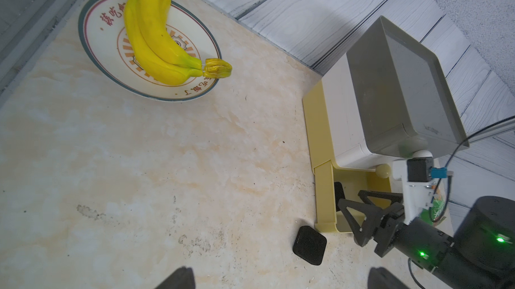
Query: What distance along the pointing axis separates the jaws from the plate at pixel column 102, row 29?
[A] 40.7 cm
[B] 28.2 cm
Result: B
Query: My fingers vs the plate: how far apart, left to right?
[A] right: 26.2 cm
[B] left: 26.2 cm
Result: B
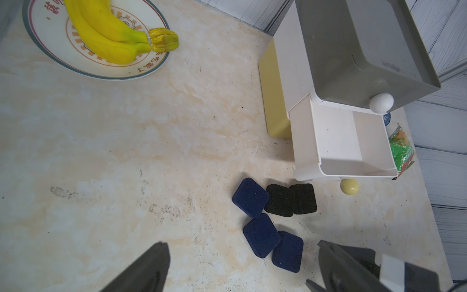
Query: What distance along the pointing axis separates the jaws from the plate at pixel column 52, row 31?
[A] 35.1 cm
[B] 24.3 cm
Result: B
Query: My fingers vs the plate: how far apart, left to right?
[A] right: 28.7 cm
[B] left: 28.7 cm
Result: B
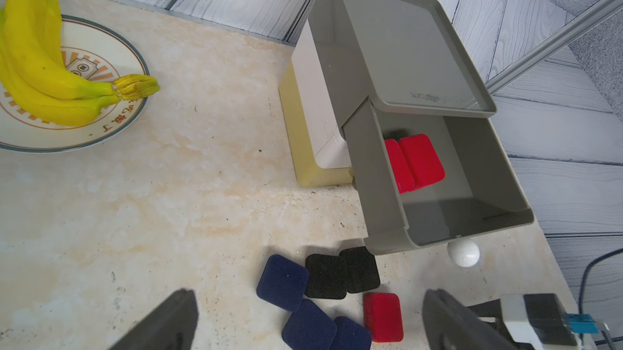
Query: What distance along the pointing axis separates the jaws from the plate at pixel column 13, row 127?
[A] 38.1 cm
[B] 20.0 cm
Result: B
Query: My fingers vs the plate: how far apart, left to right?
[A] right: 32.7 cm
[B] left: 32.7 cm
Result: B
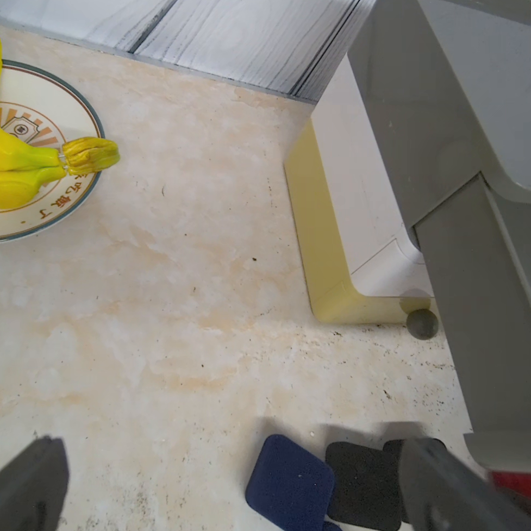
Query: What distance along the pointing axis separates the jaws from the plate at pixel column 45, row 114?
[A] 31.8 cm
[B] 45.2 cm
[C] 22.4 cm
Result: A
Query: My fingers vs the plate: how far apart, left to right?
[A] left: 17.8 cm
[B] right: 17.8 cm
Result: A
